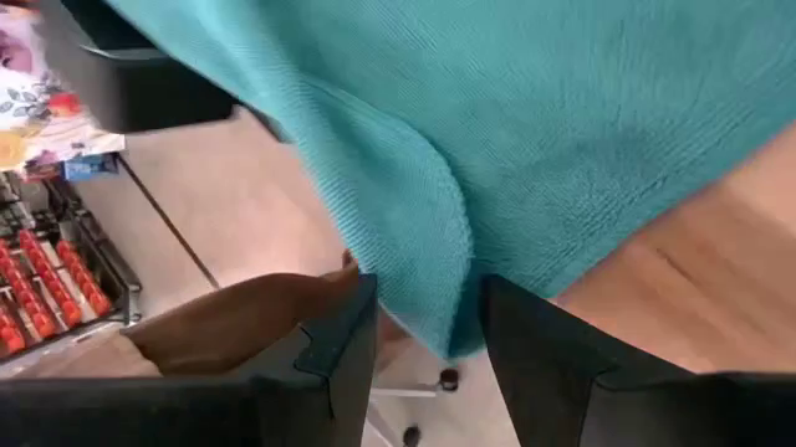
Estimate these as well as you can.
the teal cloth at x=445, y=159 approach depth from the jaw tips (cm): 1
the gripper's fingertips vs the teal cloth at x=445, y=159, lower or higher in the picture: lower
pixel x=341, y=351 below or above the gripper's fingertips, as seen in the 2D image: below
